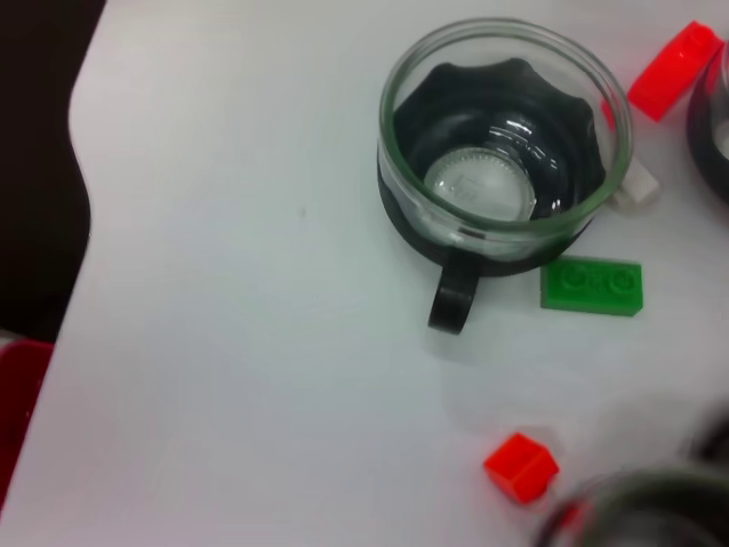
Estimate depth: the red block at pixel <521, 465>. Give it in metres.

around 0.214 m

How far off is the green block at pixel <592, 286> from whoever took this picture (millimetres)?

around 239 mm

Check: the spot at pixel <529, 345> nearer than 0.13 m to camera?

no

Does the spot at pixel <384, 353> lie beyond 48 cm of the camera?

no

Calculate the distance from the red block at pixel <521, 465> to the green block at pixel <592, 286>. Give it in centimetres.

around 6.8 cm

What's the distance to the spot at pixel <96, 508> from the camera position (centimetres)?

around 21.8 cm

